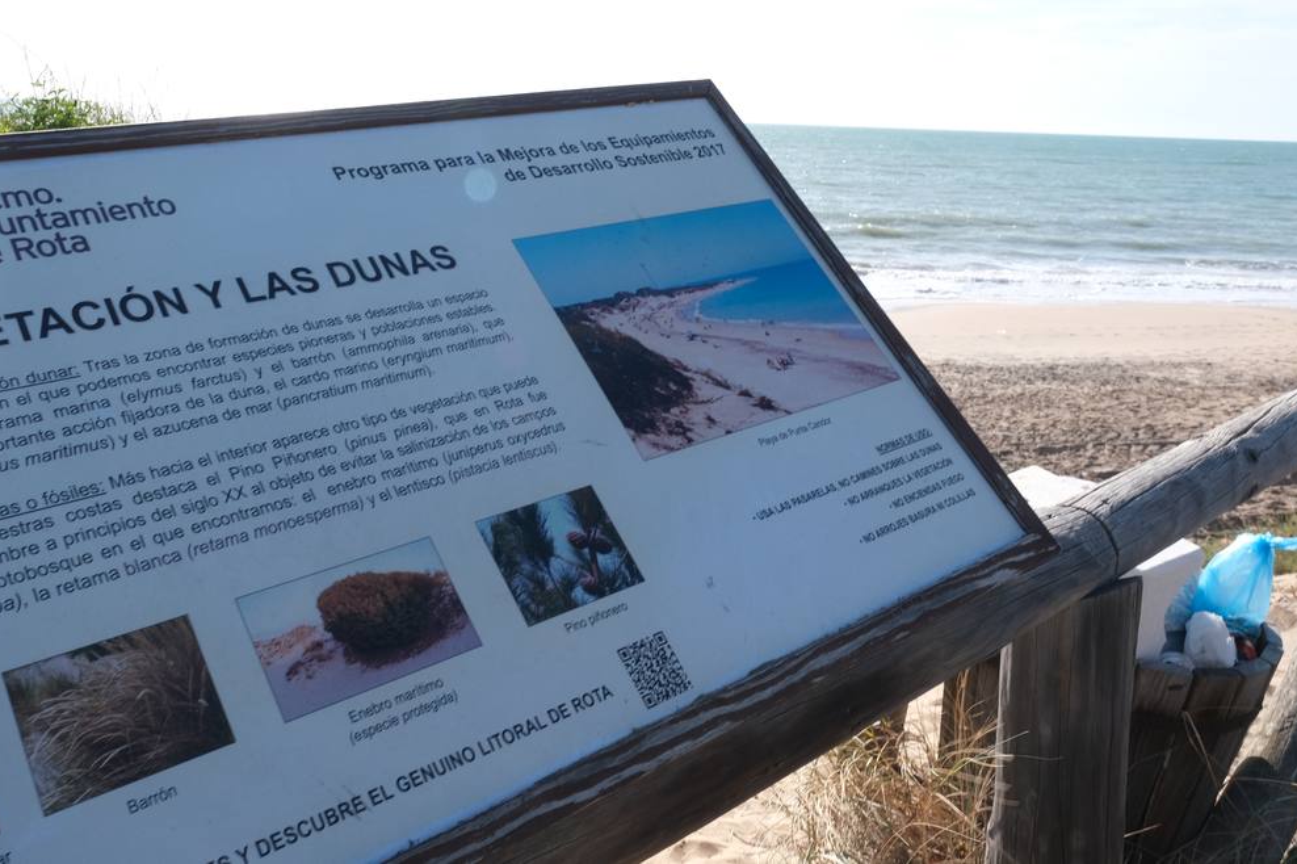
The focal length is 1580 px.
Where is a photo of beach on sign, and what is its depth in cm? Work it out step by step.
Position in the image: (705, 321)
Endpoints: (521, 256), (894, 370)
Size in pixels = √((894 − 521)² + (370 − 256)²) = 390 px
Actual size ≈ 33.5 cm
Depth = focal length × actual size / size in pixels = 1580 × 33.5 / 390 = 135.7 cm
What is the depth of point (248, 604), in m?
1.02
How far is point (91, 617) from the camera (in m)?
0.98
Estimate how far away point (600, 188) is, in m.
1.41
